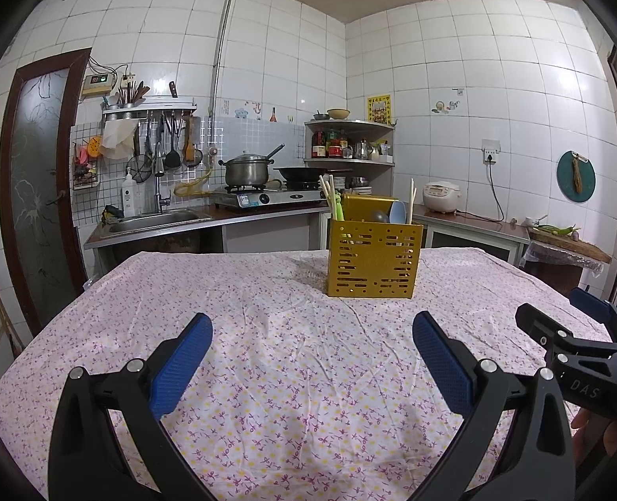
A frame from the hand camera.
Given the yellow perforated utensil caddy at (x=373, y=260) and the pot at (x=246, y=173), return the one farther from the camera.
the pot
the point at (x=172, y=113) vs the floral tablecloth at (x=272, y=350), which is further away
the point at (x=172, y=113)
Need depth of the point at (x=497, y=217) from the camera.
133.7 cm
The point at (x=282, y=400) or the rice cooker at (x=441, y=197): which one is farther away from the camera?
the rice cooker at (x=441, y=197)
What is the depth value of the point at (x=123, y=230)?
83.1 cm
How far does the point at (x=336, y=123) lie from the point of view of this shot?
175.8 cm
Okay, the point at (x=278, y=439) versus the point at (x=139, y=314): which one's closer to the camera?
the point at (x=278, y=439)
